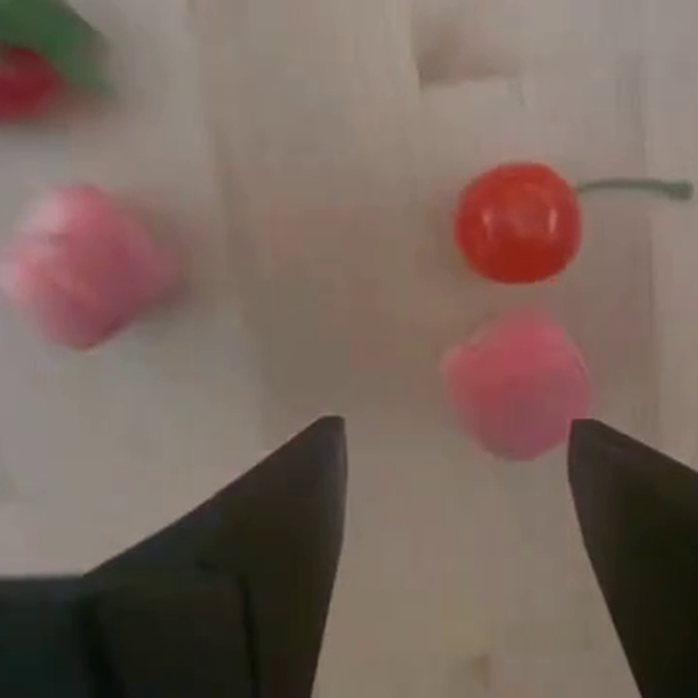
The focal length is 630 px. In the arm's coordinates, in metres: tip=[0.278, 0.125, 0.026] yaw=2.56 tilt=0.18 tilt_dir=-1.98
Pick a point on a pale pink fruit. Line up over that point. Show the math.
Pale pink fruit: pixel (516, 371)
Where the gripper would land: (461, 403)
Offset right in the image ≈ 0.012 m
Offset up in the image ≈ 0.009 m
Image right, in the arm's axes = (cos(yaw), sin(yaw)) = (cos(2.56), sin(2.56)) = (-0.836, 0.549)
Image up, in the arm's axes = (-sin(yaw), cos(yaw)) = (-0.549, -0.836)
Move = offset right × image right + offset up × image up = 0.012 × (-0.836, 0.549) + 0.009 × (-0.549, -0.836) = (-0.015, -0.001) m
Target = tip + move = (0.278, 0.125) + (-0.015, -0.001) = (0.263, 0.124) m
Distance to move = √((-0.015)² + (-0.001)²) = 0.015 m
Already lined up (within 0.02 m)? 0.015 < 0.02, so yes
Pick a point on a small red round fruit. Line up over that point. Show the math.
Small red round fruit: pixel (516, 220)
Where the gripper would land: (461, 403)
Offset right in the image ≈ 0.010 m
Offset up in the image ≈ 0.041 m
Image right, in the arm's axes = (cos(yaw), sin(yaw)) = (cos(2.56), sin(2.56)) = (-0.836, 0.549)
Image up, in the arm's axes = (-sin(yaw), cos(yaw)) = (-0.549, -0.836)
Move = offset right × image right + offset up × image up = 0.010 × (-0.836, 0.549) + 0.041 × (-0.549, -0.836) = (-0.031, -0.029) m
Target = tip + move = (0.278, 0.125) + (-0.031, -0.029) = (0.247, 0.096) m
Distance to move = √((-0.031)² + (-0.029)²) = 0.042 m
Already lined up (within 0.02 m)? 0.042 ≥ 0.02, so no
